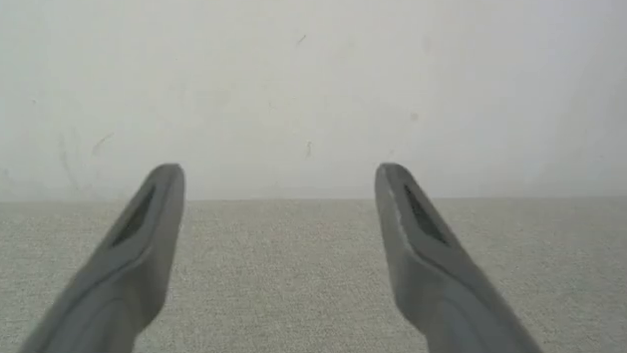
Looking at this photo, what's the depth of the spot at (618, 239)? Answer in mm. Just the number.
418

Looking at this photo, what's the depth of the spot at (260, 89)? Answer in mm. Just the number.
514

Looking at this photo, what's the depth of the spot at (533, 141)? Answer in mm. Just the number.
648

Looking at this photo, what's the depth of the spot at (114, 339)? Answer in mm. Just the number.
72

